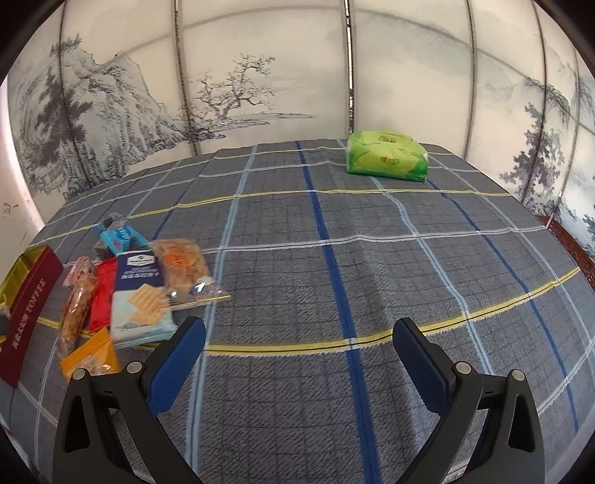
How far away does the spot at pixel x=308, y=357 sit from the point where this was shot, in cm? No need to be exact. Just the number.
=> 14
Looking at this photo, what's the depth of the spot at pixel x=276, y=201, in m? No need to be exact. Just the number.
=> 0.29
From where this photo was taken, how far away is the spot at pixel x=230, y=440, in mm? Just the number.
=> 97
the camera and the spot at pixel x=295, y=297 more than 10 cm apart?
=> yes
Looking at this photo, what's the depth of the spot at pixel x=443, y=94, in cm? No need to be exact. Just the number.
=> 52
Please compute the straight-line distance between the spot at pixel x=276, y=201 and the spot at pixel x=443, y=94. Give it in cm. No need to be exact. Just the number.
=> 73
